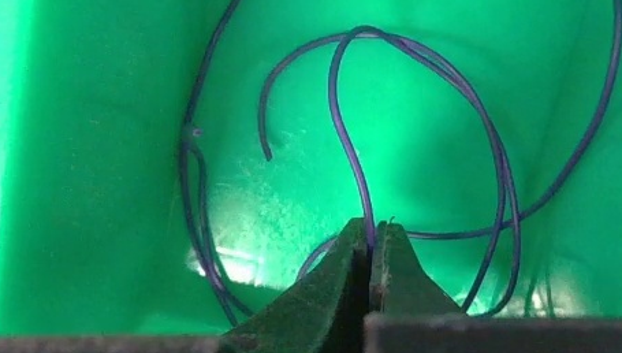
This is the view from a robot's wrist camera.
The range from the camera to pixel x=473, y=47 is 16 centimeters.
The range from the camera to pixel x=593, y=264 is 12 centimeters.
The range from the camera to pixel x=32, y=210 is 11 centimeters.
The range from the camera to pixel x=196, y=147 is 17 centimeters.
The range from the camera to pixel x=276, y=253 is 18 centimeters.
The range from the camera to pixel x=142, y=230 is 16 centimeters.
